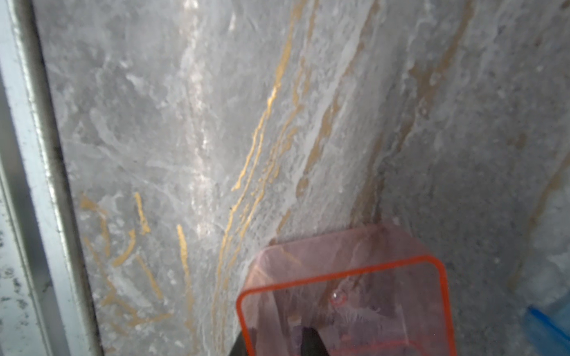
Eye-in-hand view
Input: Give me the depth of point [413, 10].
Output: Approximately 3.0 in.
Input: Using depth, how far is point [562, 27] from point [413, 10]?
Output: Approximately 1.5 in.
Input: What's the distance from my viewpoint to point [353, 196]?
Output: Approximately 3.5 in.
